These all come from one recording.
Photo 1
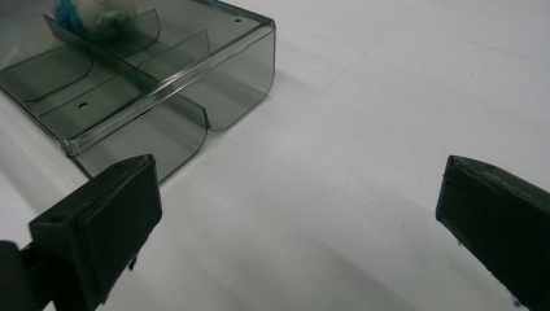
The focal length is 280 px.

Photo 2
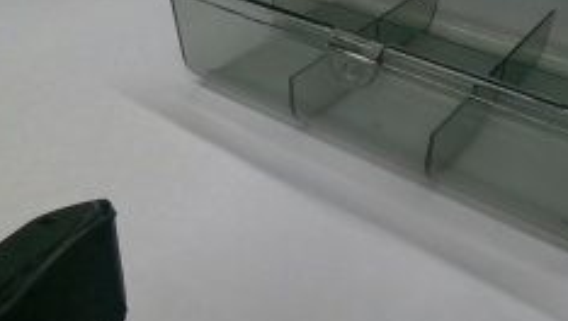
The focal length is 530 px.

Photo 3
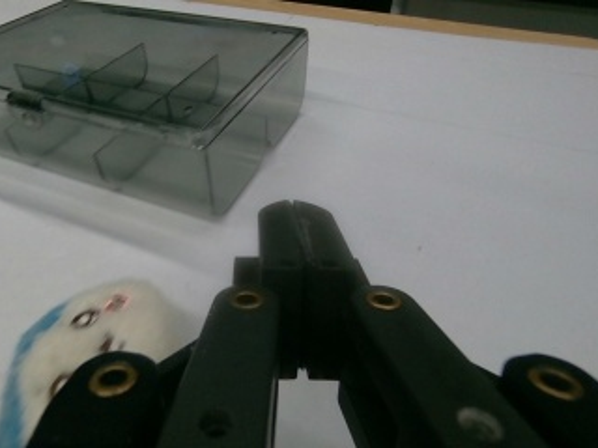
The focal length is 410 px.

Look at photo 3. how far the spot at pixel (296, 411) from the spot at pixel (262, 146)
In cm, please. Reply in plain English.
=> Around 13.0cm, point to point.
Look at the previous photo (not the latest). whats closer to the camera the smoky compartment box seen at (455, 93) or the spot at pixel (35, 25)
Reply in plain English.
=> Going with the smoky compartment box seen at (455, 93).
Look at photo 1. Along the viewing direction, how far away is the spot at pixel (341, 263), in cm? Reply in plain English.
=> It's about 12.0cm away.
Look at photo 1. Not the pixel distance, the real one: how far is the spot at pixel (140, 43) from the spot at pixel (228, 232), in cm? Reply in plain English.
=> Roughly 18.4cm.
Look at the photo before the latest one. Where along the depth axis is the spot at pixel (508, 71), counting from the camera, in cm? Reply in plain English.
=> Its depth is about 20.9cm.
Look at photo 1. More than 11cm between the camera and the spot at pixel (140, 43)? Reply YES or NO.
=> YES
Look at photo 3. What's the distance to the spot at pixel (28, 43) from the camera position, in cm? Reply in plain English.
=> 24.6cm or so.
